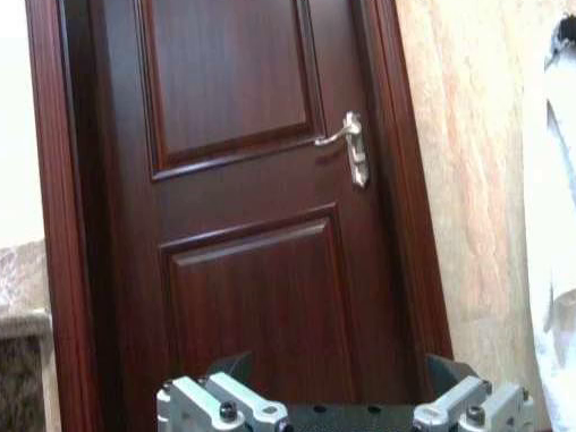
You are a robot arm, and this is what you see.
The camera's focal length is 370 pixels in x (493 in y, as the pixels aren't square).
distance camera the spot at 124,196
[inches] About 37.4 in.
Please report the distance between the lens and the spot at 339,214. [inches] About 35.6 in.
Looking at this photo, what's the depth of the spot at 476,176? [inches] About 31.1 in.
Depth estimate for the spot at 389,193, please. [inches] About 33.0 in.
What's the 3D distance the spot at 16,389 to the spot at 42,54? [inches] About 21.8 in.
how far away is the spot at 42,54 from the camera in this shot
[inches] About 35.7 in.
So how far away from us is the spot at 246,316 in this picture? [inches] About 35.3 in.
Depth of the spot at 16,389 from the viewer? [inches] About 28.7 in.
